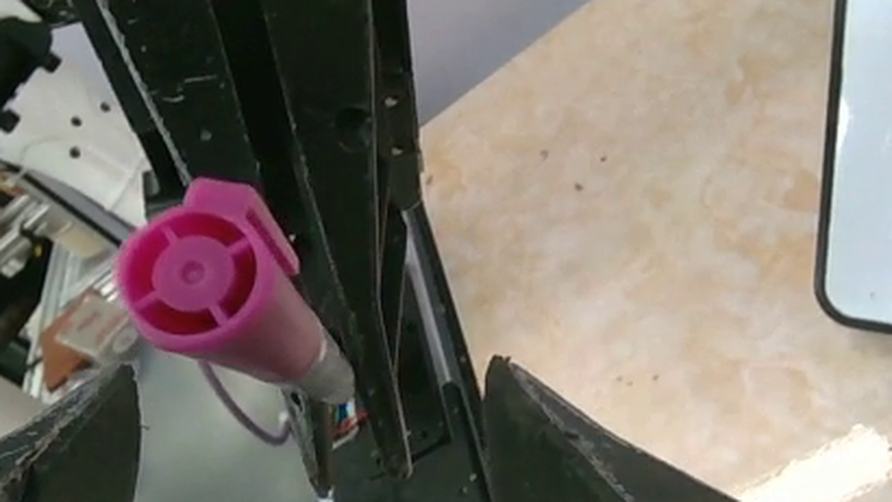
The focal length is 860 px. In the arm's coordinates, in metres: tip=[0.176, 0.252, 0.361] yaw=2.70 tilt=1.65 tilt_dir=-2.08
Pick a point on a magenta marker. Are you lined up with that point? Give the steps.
Magenta marker: pixel (203, 272)
Spot straight below the gripper: below the image
Gap right in the image ≈ 0.010 m
Gap up in the image ≈ -0.010 m, after correcting for the viewing angle (in raw pixels, the point is above the landing spot)
Image right, in the arm's axes = (cos(yaw), sin(yaw)) = (cos(2.70), sin(2.70)) = (-0.904, 0.427)
Image up, in the arm's axes = (-sin(yaw), cos(yaw)) = (-0.427, -0.904)
Move = gap right · image right + gap up · image up = 0.010 · (-0.904, 0.427) + (-0.010) · (-0.427, -0.904) = (-0.005, 0.013) m
New position = tip + move = (0.176, 0.252) + (-0.005, 0.013) = (0.171, 0.265) m
Distance to move = √((-0.005)² + 0.013²) = 0.014 m
Lined up (within 0.02 m)? 0.014 < 0.02, so yes
